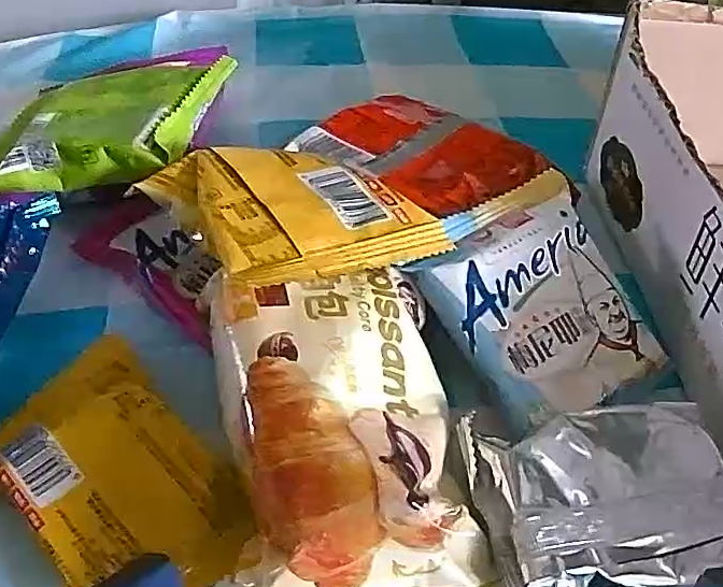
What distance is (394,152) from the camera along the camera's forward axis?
0.286m

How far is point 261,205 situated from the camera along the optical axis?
218mm

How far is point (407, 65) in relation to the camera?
399 mm

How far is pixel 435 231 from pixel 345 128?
3.28 inches

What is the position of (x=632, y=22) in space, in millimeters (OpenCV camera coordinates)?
(95, -100, 267)

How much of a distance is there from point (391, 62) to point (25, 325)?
0.754 ft

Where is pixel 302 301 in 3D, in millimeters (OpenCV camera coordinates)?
(-16, 2, 213)

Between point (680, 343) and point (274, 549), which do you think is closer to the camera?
point (274, 549)

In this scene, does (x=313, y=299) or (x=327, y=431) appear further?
(x=313, y=299)

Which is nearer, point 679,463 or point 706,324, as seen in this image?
point 679,463

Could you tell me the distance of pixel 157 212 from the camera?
280 mm

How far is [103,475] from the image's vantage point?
0.205m

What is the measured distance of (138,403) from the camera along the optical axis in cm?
22.1

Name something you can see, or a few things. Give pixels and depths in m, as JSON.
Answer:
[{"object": "croissant packet", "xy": [335, 449], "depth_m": 0.178}, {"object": "silver packet", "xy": [625, 514], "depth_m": 0.190}, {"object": "yellow packet", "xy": [98, 471], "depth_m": 0.206}, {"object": "green packet", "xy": [98, 138], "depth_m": 0.248}]

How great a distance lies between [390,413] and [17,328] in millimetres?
141

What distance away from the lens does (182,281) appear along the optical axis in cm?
25.8

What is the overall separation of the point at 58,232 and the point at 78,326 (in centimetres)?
5.0

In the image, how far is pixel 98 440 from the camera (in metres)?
0.211
